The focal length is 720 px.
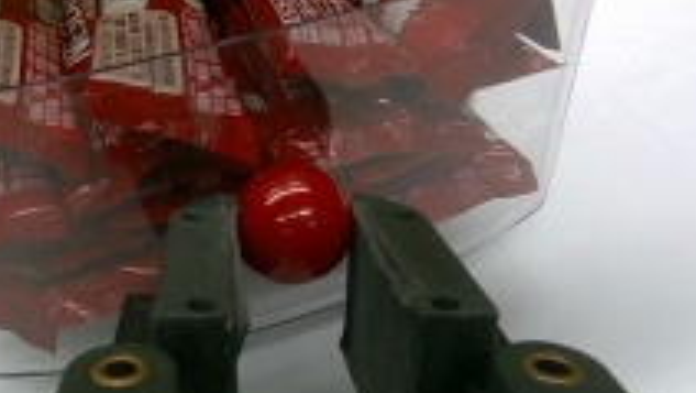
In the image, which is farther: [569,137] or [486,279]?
[569,137]

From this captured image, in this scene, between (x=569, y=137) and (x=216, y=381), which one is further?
(x=569, y=137)

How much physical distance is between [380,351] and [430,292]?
0.038 feet

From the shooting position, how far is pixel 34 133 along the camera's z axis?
0.330 feet

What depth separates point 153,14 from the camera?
5.04 inches

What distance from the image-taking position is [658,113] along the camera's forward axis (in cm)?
22.0

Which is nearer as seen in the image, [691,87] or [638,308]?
[638,308]

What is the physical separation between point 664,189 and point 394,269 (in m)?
0.134

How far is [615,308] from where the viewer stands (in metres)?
0.165

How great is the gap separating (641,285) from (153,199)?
4.47 inches

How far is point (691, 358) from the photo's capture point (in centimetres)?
15.5

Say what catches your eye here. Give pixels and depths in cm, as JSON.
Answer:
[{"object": "glossy red ball knob", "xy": [291, 219], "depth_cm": 9.3}]

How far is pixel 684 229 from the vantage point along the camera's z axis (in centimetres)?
18.4

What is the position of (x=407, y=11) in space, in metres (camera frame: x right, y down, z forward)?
(0.009, -0.029, 0.117)

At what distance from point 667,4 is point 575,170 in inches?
4.07

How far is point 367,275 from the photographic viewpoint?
0.090m

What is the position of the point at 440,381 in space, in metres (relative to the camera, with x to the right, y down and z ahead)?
(0.009, 0.019, 0.076)

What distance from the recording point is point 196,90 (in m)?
0.109
